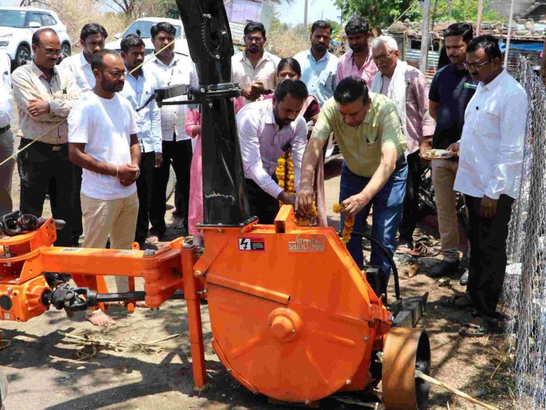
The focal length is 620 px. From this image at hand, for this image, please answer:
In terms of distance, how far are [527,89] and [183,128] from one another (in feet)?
11.6

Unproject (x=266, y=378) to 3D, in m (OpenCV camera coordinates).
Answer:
(-0.04, 0.99, 3.56)

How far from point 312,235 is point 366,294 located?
1.38 feet

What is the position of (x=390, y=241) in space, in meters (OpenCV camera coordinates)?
(0.89, 0.28, 4.72)

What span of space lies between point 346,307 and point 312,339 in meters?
0.27

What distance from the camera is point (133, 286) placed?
4306 mm

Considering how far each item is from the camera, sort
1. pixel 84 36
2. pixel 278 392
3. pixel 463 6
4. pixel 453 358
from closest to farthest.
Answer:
pixel 278 392 < pixel 453 358 < pixel 84 36 < pixel 463 6

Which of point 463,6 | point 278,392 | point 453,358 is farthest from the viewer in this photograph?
point 463,6

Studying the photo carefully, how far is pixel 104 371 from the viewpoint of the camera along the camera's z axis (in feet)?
13.6

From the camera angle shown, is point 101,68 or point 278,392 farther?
point 101,68

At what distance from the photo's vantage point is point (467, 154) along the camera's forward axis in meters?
4.70

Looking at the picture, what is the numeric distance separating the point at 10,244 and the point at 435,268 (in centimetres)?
372

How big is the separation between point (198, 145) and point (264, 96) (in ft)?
3.19

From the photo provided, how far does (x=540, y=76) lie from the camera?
15.0ft

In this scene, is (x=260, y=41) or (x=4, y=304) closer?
(x=4, y=304)

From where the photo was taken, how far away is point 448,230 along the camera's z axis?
589 cm

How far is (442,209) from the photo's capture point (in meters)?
5.89

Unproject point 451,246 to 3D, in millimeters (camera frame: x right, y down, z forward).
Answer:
(1700, 395, 5923)

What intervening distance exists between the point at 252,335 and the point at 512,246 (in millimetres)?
2664

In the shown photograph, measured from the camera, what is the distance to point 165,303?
5.28 metres

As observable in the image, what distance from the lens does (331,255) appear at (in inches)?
131

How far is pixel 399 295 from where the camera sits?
4.07 m

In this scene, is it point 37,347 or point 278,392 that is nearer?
point 278,392
